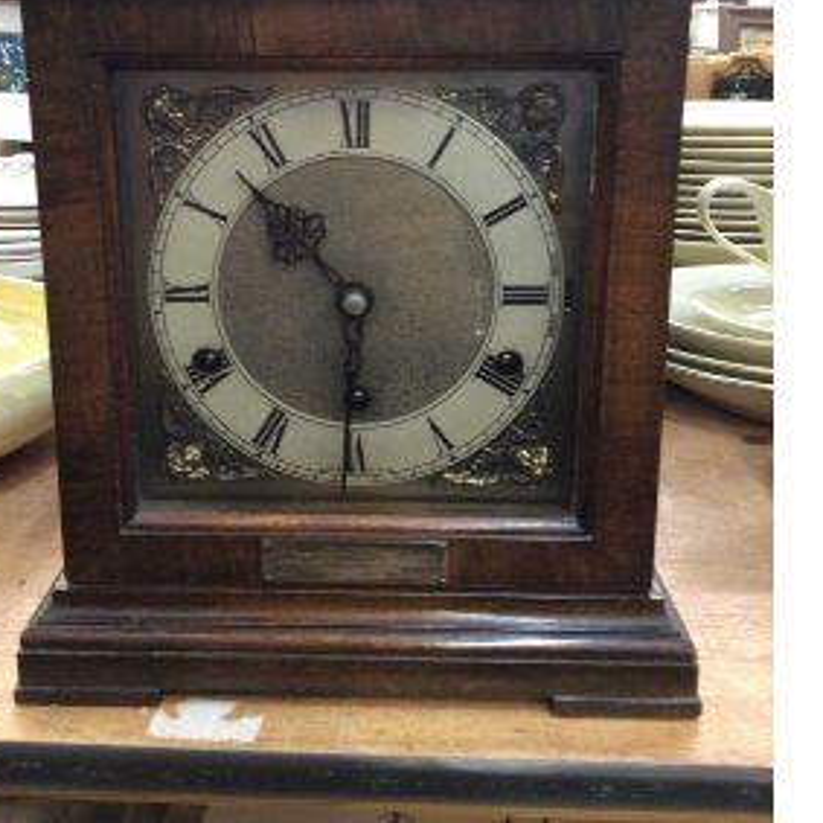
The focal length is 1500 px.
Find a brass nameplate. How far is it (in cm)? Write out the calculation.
Location: (353, 562)
Endpoints: (263, 559), (446, 565)
Size in pixels = sqrt((446 - 263)^2 + (565 - 559)^2) = 183 px
Physical size ≈ 6.4 cm
Depth = focal length * physical size / size in pixels = 1500 * 6.4 / 183 = 52.5 cm
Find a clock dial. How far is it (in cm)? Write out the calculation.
Location: (335, 242)
Endpoints: (149, 263), (562, 303)
Size in pixels = sqrt((562 - 149)^2 + (303 - 263)^2) = 415 px
Physical size ≈ 14.4 cm
Depth = focal length * physical size / size in pixels = 1500 * 14.4 / 415 = 52.0 cm
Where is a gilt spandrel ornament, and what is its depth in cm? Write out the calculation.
Location: (522, 126)
Endpoints: (484, 88), (562, 175)
Size in pixels = sqrt((562 - 484)^2 + (175 - 88)^2) = 117 px
Physical size ≈ 4.0 cm
Depth = focal length * physical size / size in pixels = 1500 * 4.0 / 117 = 51.3 cm
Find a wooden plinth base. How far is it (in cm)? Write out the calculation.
Location: (362, 649)
Endpoints: (24, 644), (693, 655)
Size in pixels = sqrt((693 - 24)^2 + (655 - 644)^2) = 669 px
Physical size ≈ 23.2 cm
Depth = focal length * physical size / size in pixels = 1500 * 23.2 / 669 = 52.0 cm
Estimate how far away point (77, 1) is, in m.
0.488
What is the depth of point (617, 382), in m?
0.509
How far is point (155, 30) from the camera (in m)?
0.493
